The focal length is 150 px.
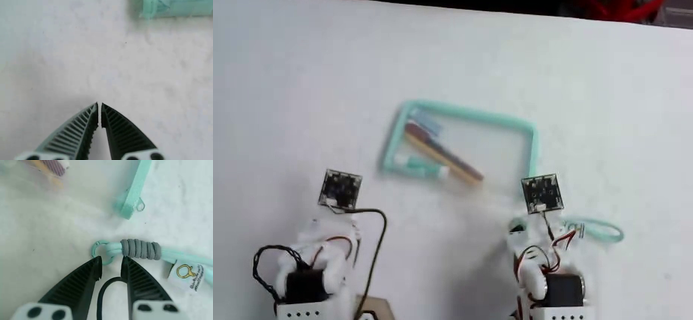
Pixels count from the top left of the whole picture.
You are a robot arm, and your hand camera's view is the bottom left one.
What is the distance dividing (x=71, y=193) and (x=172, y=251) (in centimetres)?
12.4

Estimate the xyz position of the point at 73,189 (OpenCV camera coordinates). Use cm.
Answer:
(-4.0, -5.5, 16.3)

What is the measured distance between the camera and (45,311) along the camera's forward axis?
8.0 centimetres

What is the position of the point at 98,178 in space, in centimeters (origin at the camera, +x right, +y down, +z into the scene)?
(-1.2, -6.8, 16.5)

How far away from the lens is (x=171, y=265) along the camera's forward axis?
163mm

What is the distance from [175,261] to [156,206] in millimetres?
63

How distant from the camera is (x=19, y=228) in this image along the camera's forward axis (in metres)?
0.158

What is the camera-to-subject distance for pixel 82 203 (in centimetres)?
16.2

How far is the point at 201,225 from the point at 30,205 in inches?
7.42

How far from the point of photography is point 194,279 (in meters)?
0.153

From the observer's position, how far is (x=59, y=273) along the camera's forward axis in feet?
0.509

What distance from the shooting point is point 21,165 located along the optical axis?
16.2 centimetres

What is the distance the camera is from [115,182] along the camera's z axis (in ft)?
0.545

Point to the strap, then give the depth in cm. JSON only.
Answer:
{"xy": [141, 249], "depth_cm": 15.0}

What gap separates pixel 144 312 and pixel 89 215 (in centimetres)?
11.3
